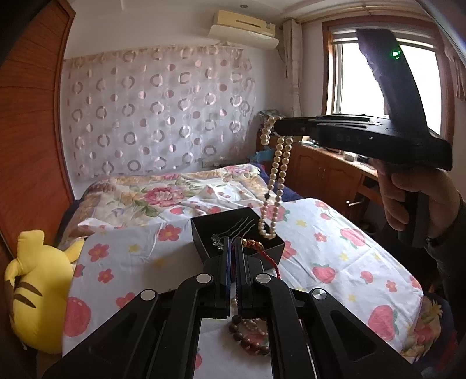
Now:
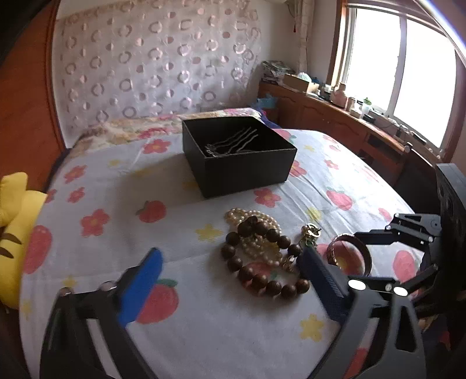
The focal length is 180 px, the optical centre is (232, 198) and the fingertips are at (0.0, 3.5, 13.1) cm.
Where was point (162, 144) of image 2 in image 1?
[173, 230]
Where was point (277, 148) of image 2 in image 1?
[269, 247]
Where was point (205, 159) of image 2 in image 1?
[210, 260]
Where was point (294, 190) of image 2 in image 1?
[284, 272]
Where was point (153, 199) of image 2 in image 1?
[175, 288]
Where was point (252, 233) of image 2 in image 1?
[249, 316]
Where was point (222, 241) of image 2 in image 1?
[229, 320]
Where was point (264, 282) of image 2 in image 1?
[258, 347]
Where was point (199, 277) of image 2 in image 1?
[213, 345]
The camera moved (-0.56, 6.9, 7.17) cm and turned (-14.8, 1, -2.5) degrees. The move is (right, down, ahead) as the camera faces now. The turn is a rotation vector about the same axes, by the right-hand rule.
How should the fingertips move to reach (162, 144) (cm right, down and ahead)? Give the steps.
Same point in image 1: (173, 230)
Lens distortion: too large to triangulate
Estimated depth ≈ 31.0 cm
Right of the camera ≈ -13.4 cm
Down from the camera ≈ -10.3 cm
Offset = (right, down, depth) − fingertips = (-13.4, -10.3, 31.0) − (0.0, 3.5, 13.1) = (-13.4, -13.8, 17.9) cm
Between the fingers? no
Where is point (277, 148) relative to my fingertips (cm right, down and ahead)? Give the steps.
Same point in image 1: (269, 247)
Lens distortion: too large to triangulate
Estimated depth ≈ 25.2 cm
Right of the camera ≈ 6.7 cm
Down from the camera ≈ -7.3 cm
Offset = (right, down, depth) − fingertips = (6.7, -7.3, 25.2) − (0.0, 3.5, 13.1) = (6.7, -10.8, 12.1) cm
Between the fingers? no
